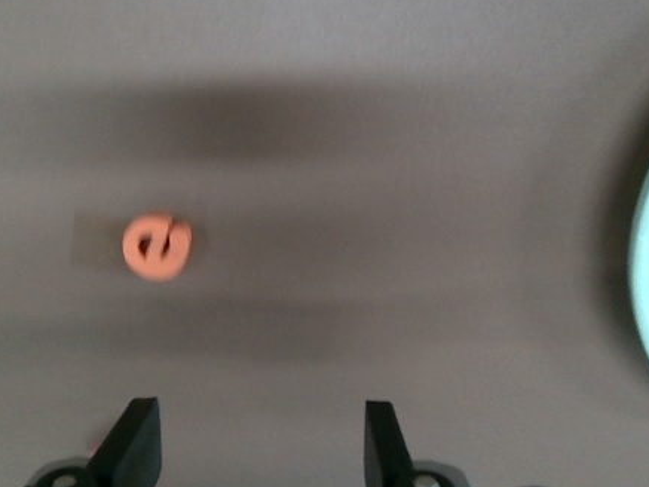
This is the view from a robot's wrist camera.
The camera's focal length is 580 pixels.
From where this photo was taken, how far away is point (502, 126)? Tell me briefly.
From where the picture was taken, point (502, 126) is about 22.2 centimeters away.
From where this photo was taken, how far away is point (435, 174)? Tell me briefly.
From where the picture was taken, point (435, 174) is about 22.7 centimeters away.
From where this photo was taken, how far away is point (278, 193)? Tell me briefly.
From where the picture was taken, point (278, 193) is about 22.8 centimeters away.
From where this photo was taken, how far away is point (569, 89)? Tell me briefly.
From where the picture was taken, point (569, 89) is about 21.7 centimeters away.
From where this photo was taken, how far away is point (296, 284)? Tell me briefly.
From where the picture was taken, point (296, 284) is about 24.2 centimeters away.
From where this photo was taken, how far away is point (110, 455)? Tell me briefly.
From where the picture was taken, point (110, 455) is about 12.7 centimeters away.
